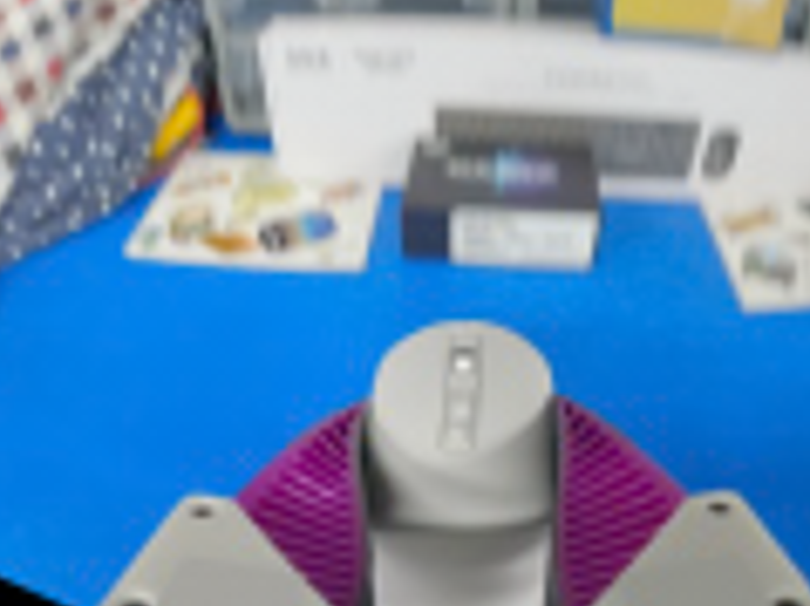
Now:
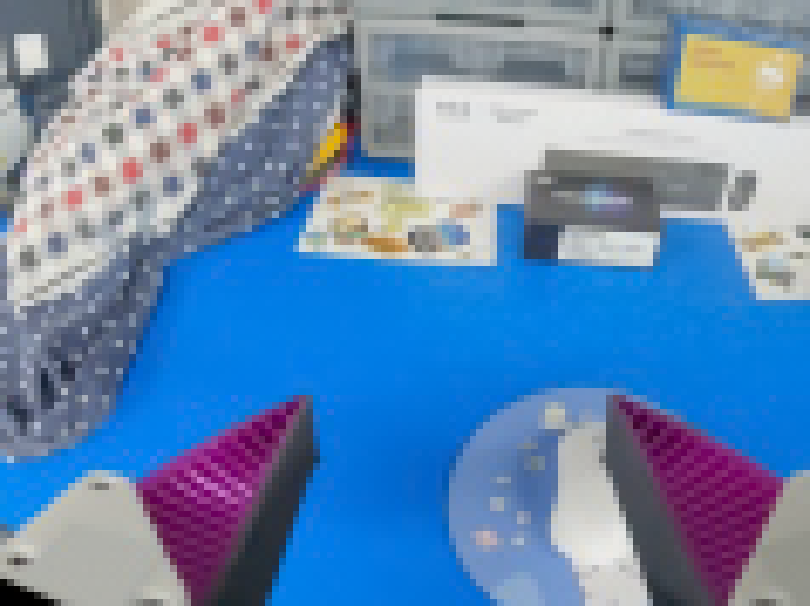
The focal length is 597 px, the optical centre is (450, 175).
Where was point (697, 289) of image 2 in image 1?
[660, 293]
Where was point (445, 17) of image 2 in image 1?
out of view
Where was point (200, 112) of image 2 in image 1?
[9, 88]
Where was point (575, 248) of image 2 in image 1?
[473, 242]
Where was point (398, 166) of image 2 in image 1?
[263, 141]
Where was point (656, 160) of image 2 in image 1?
[593, 114]
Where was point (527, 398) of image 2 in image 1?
hidden
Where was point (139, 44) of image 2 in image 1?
out of view
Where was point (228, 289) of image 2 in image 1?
[42, 304]
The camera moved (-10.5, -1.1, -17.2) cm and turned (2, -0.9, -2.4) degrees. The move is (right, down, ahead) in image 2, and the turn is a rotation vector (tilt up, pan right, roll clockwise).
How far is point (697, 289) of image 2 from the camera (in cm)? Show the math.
Same point in image 1: (660, 293)
Lens distortion: too large to triangulate
Depth by eye ≈ 57.7 cm
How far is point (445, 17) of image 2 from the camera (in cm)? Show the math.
Same point in image 1: out of view, so can't triangulate
Depth by eye ≈ 65.6 cm
